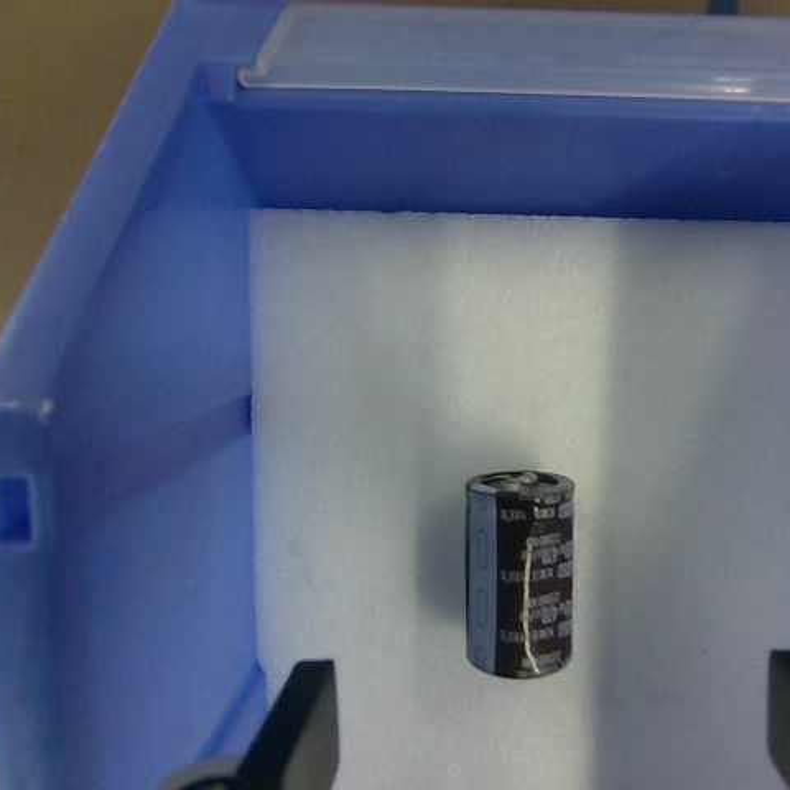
Along the approach direction, how far must the gripper still advance to reach the capacitor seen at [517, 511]? [meters] Just the number.
0.041
If I want the fingers aimed exactly at the capacitor, how do I shift them without going forward? [meters] Just the number. Positive means left and down.
[0.005, -0.025]
